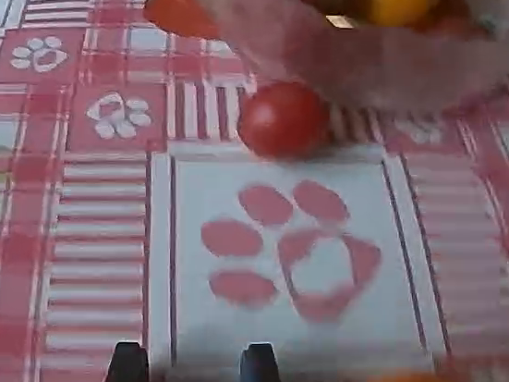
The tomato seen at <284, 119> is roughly 2.5 cm across.
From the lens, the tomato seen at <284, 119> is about 15.4 cm away.
